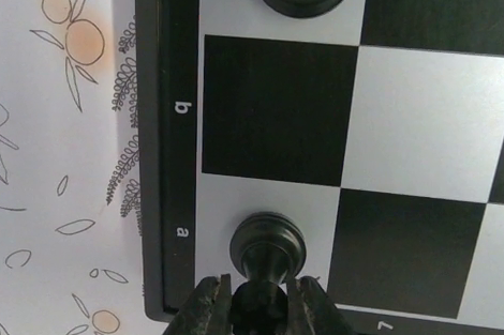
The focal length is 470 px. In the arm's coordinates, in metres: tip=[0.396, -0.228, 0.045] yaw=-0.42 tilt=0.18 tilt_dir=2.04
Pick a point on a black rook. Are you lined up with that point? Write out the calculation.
Black rook: pixel (266, 247)
Spot straight below the gripper: (258, 300)
Offset right in the image ~ 0.000 m
Offset up in the image ~ 0.005 m
Image right, in the arm's axes = (cos(yaw), sin(yaw)) = (cos(-0.42), sin(-0.42)) = (0.913, -0.408)
Image up, in the arm's axes = (-sin(yaw), cos(yaw)) = (0.408, 0.913)
Move = offset right * image right + offset up * image up = 0.000 * (0.913, -0.408) + 0.005 * (0.408, 0.913) = (0.002, 0.005) m
Goal = tip + move = (0.396, -0.228) + (0.002, 0.005) = (0.398, -0.223) m
Distance to move = sqrt(0.002**2 + 0.005**2) = 0.005 m
Lined up (within 0.02 m)? 0.005 < 0.02, so yes
